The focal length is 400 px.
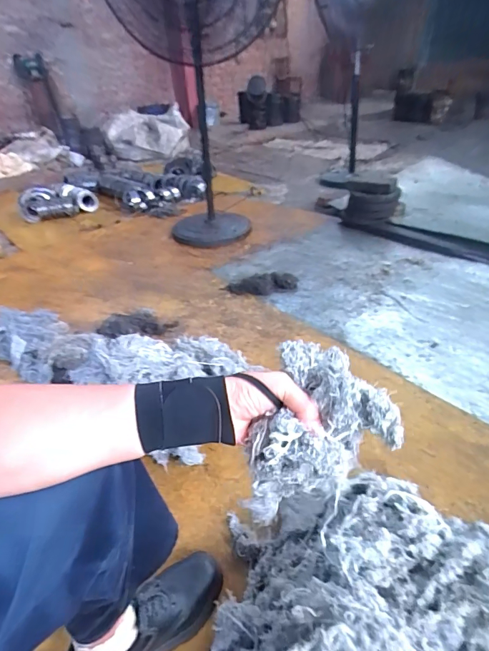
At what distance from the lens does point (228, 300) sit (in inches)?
59.70

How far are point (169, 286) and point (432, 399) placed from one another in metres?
1.091

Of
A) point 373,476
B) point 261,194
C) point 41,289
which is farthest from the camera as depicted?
point 261,194

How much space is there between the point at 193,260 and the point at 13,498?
5.317 feet

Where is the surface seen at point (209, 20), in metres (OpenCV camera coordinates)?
(-0.138, -1.216, 1.586)

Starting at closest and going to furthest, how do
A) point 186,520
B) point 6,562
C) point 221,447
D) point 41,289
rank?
point 6,562, point 186,520, point 221,447, point 41,289

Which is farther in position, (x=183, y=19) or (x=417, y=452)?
(x=183, y=19)

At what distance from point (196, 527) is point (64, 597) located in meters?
0.440

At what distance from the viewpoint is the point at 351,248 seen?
1.768 meters

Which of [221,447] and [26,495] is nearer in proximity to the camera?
[26,495]

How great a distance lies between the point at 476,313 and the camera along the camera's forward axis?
1.322 m

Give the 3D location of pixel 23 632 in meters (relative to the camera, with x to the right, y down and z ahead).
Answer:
(-0.201, 0.279, 0.362)

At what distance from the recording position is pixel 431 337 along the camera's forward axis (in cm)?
120.7

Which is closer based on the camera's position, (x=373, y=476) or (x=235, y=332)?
(x=373, y=476)

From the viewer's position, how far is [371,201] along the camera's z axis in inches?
74.61

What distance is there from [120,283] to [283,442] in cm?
156.8

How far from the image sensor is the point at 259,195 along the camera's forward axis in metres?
2.619

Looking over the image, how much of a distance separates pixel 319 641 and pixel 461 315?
3.753 ft

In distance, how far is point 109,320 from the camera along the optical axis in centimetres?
138.0

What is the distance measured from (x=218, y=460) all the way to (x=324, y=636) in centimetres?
51.1

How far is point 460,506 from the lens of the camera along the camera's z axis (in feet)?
2.608

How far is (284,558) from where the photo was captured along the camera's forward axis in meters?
0.662

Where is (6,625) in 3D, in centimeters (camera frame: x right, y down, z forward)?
(-19.8, 25.1, 33.2)
